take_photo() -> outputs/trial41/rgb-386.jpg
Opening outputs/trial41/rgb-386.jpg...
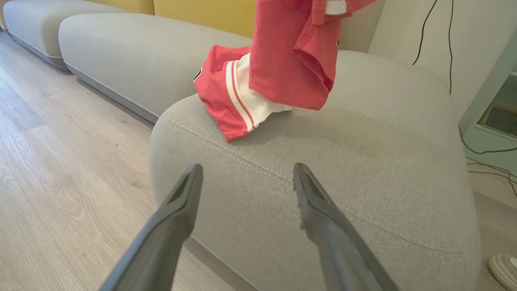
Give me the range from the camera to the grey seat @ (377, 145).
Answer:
Approx. 36.3 centimeters.
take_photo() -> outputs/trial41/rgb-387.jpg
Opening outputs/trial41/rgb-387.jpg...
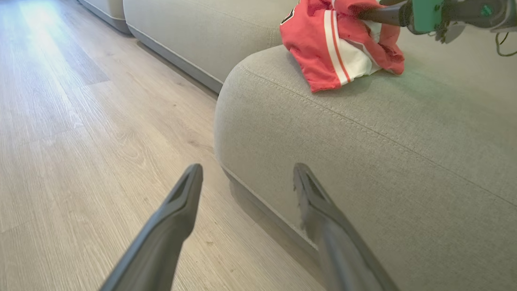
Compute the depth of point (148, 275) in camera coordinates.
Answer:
Approx. 6.0 centimeters.
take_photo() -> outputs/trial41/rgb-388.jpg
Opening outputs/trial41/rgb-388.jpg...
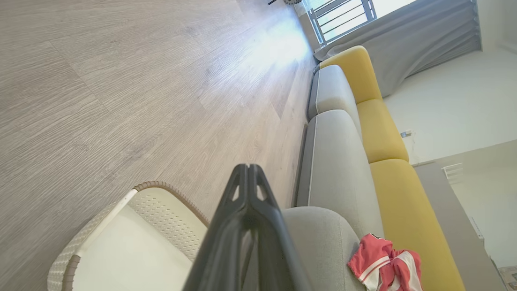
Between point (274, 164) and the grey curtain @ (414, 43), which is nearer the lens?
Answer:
Point (274, 164).
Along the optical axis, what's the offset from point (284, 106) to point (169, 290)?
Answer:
Approx. -115.1 centimeters.
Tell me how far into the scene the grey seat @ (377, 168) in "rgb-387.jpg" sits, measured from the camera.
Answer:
Approx. 28.2 centimeters.
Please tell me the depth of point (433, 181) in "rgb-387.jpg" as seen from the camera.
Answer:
Approx. 25.7 centimeters.
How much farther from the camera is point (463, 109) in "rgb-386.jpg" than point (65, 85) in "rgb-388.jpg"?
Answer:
74.9 centimeters.
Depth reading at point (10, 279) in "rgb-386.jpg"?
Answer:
Approx. 44.6 centimeters.
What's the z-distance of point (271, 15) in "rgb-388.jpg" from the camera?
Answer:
Approx. 203.7 centimeters.
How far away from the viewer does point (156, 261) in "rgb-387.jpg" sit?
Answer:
Approx. 6.4 centimeters.
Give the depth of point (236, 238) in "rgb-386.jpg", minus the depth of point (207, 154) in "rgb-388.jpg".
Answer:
-39.7 centimeters.
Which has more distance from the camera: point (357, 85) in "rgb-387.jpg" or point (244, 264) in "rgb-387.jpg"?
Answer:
Point (244, 264) in "rgb-387.jpg".
